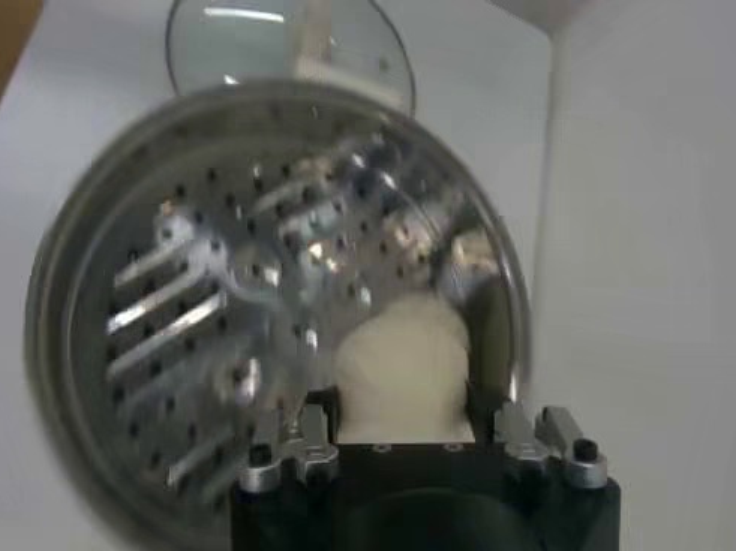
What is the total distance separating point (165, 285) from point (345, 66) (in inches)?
14.96

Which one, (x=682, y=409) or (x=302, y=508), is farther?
(x=682, y=409)

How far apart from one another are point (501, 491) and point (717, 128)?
1.607 feet

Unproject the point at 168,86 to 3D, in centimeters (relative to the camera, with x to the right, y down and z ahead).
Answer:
(-20.4, -19.4, 51.3)

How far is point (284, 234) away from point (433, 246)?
119 millimetres

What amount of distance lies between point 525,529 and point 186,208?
294mm

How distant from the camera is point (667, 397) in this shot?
43.3 centimetres

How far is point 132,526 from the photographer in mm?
255

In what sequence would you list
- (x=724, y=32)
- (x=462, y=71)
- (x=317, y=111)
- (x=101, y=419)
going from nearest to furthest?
(x=101, y=419) < (x=317, y=111) < (x=724, y=32) < (x=462, y=71)

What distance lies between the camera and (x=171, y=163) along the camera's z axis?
1.111ft

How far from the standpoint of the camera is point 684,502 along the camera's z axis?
0.39 metres

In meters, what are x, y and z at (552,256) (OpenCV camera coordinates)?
(0.236, -0.024, 0.626)

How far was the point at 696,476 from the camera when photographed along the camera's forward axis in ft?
1.27

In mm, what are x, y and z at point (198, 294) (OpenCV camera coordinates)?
(-113, 13, 334)

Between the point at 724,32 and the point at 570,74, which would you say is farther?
the point at 570,74

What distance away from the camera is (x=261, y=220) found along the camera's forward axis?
361 millimetres

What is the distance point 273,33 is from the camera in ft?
1.86

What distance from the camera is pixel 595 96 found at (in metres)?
0.64

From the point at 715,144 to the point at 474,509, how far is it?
49.2 centimetres

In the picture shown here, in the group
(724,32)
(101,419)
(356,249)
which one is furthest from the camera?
(724,32)

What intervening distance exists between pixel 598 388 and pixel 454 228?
26.5 centimetres

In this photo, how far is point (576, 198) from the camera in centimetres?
62.0
